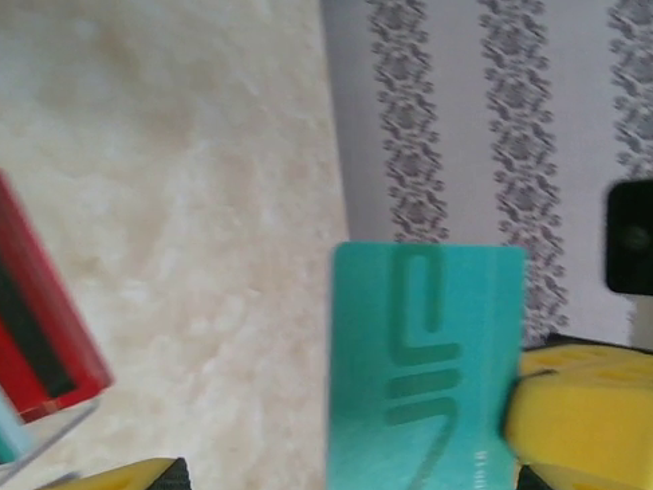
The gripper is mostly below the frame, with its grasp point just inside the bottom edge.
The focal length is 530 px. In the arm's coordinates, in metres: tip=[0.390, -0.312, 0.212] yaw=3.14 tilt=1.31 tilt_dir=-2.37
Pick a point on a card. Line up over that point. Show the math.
Card: at (425, 411)
Spot straight below the gripper: left of the image
Gap right in the image ≈ 0.022 m
Gap up in the image ≈ 0.014 m
Image right, in the arm's axes = (cos(yaw), sin(yaw)) = (cos(3.14), sin(3.14)) = (-1.000, 0.002)
Image up, in the arm's axes = (-sin(yaw), cos(yaw)) = (-0.002, -1.000)
Move = gap right × image right + gap up × image up = 0.022 × (-1.000, 0.002) + 0.014 × (-0.002, -1.000) = (-0.022, -0.014) m
Target = tip + move = (0.390, -0.312) + (-0.022, -0.014) = (0.368, -0.326) m
Length of the move = √((-0.022)² + (-0.014)²) = 0.026 m
Lined up to begin with (within 0.02 m)? 0.026 ≥ 0.02, so no
